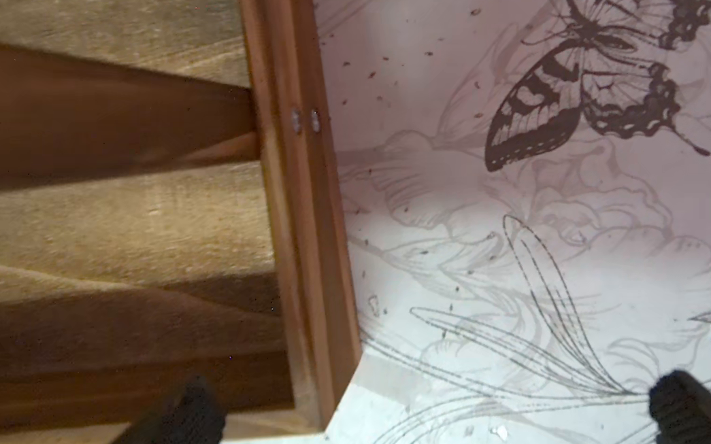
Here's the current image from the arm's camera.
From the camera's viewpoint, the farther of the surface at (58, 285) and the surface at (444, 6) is the surface at (58, 285).
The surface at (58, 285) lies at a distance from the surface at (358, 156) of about 11.4 centimeters.
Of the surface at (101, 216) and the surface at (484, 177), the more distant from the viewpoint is the surface at (101, 216).
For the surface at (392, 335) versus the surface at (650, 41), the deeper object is the surface at (392, 335).
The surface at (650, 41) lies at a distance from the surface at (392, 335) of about 12.0 centimeters.
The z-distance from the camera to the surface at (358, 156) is 15.1 centimeters.
